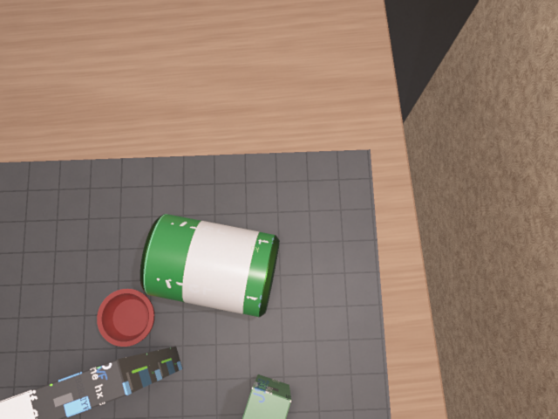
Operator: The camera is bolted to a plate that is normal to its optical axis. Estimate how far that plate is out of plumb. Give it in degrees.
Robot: 78
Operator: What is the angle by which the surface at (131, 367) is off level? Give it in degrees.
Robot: 90
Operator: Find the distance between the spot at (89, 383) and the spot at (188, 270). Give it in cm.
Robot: 13.8
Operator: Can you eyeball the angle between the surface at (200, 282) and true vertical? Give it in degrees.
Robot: 60
